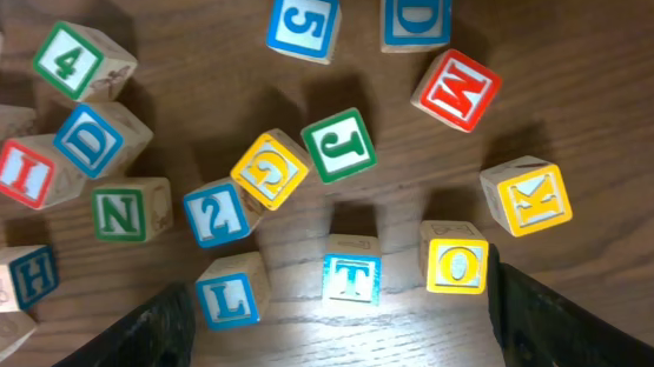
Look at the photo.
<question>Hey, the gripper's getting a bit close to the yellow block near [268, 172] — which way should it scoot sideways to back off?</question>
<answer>right</answer>
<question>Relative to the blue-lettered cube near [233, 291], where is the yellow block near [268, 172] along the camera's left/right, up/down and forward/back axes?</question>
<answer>right 0.8 in / up 2.5 in / back 0.5 in</answer>
